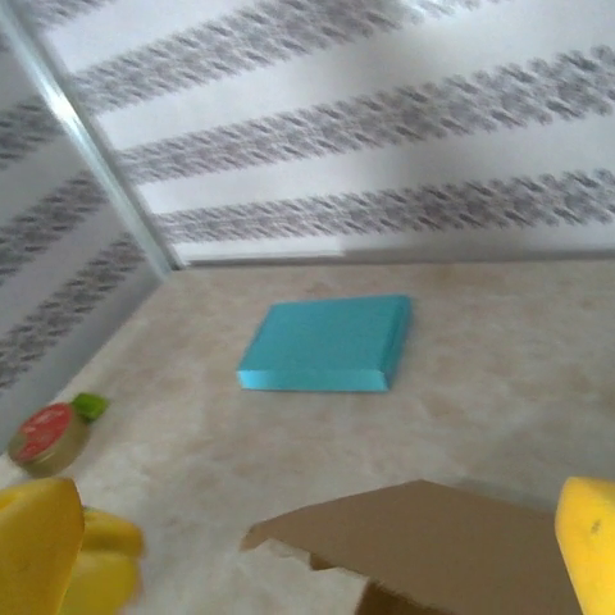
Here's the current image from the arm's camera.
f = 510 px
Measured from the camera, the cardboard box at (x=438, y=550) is 253 mm away.
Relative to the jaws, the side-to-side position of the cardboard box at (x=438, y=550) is 61 mm right.
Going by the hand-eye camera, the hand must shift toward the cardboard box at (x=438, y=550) down.
